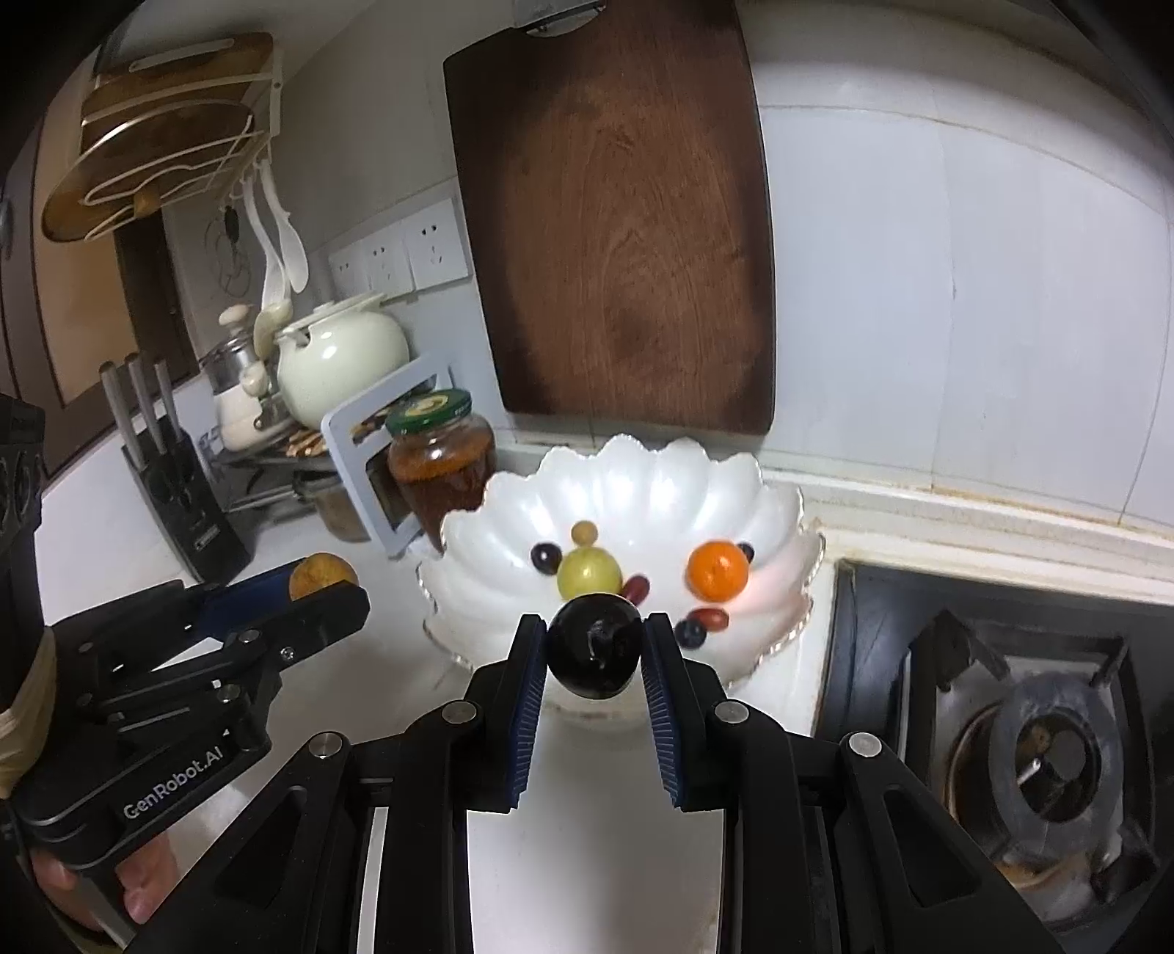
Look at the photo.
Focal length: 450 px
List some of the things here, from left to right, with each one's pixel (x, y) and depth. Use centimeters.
1. white ceramic pot: [237, 410]; 43.5 cm
2. white ceramic pot: [336, 352]; 38.5 cm
3. glass jar: [441, 455]; 36.9 cm
4. dark blueberry: [546, 558]; 36.9 cm
5. green fruit: [582, 570]; 31.8 cm
6. wooden cutting board: [612, 176]; 27.7 cm
7. white scalloped bowl: [649, 509]; 41.7 cm
8. dark blueberry: [690, 633]; 28.6 cm
9. orange fruit: [717, 571]; 30.5 cm

